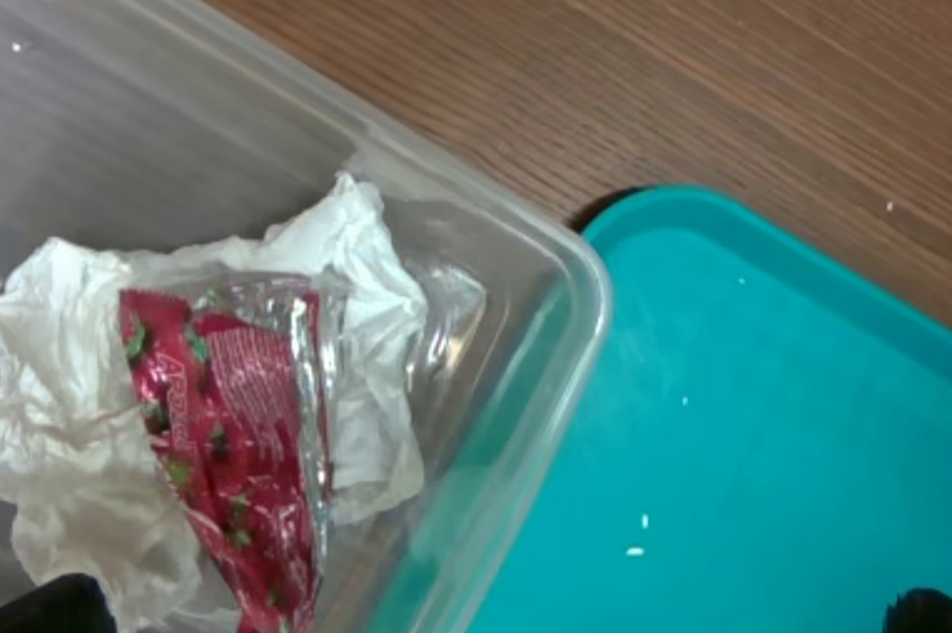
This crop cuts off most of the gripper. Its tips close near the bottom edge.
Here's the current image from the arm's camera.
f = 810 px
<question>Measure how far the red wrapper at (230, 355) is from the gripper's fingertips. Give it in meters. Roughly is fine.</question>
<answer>Approximately 0.16m.</answer>
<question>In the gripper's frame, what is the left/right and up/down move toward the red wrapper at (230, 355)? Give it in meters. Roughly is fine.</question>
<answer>Left: 0.08m and down: 0.04m.</answer>
